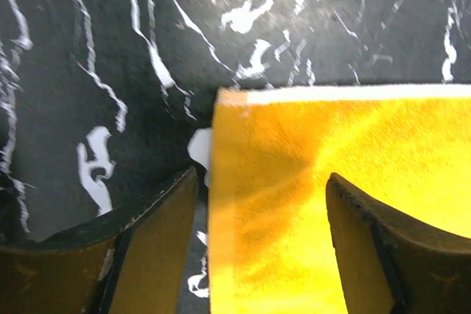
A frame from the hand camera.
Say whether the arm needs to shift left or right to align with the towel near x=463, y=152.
Right.
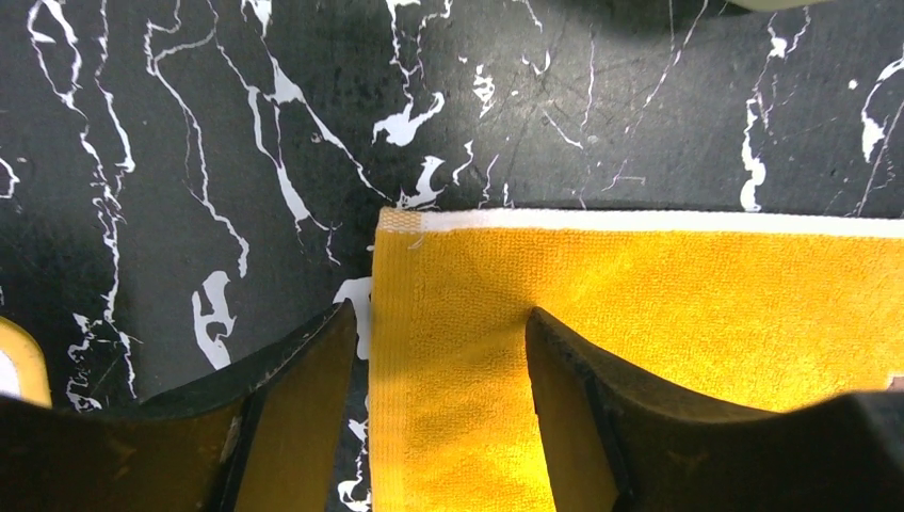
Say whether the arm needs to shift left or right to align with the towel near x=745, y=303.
Right.
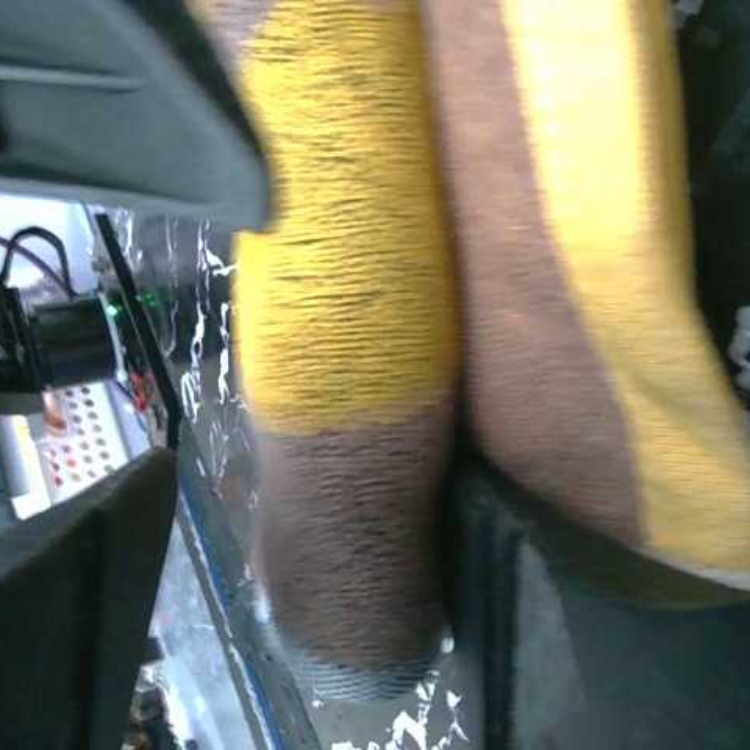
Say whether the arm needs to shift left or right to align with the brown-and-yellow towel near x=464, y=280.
Right.
